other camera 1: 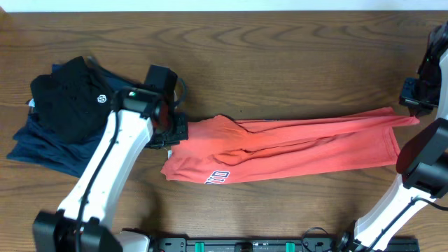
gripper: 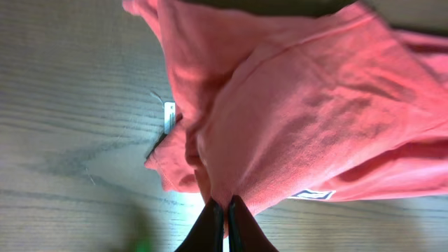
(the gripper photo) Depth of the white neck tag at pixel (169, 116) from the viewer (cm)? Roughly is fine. 22 cm from the camera.
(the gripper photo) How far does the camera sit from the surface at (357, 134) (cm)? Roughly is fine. That's 21 cm.
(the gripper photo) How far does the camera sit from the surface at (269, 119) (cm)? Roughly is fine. Its depth is about 19 cm.
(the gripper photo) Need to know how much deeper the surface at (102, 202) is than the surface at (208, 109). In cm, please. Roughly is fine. Around 5 cm deeper.
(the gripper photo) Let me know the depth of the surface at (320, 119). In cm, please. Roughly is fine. Approximately 20 cm.
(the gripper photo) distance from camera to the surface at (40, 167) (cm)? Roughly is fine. I'd estimate 22 cm.
